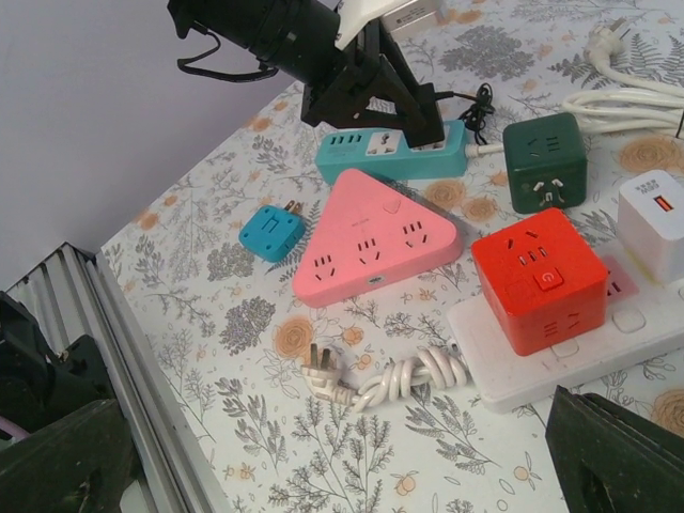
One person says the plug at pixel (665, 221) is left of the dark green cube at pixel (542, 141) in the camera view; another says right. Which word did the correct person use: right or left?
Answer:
right
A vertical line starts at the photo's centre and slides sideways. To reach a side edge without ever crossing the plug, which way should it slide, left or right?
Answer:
left
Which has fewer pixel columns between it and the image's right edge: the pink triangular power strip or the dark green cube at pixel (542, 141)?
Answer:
the dark green cube
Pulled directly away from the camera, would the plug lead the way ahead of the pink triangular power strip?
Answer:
no
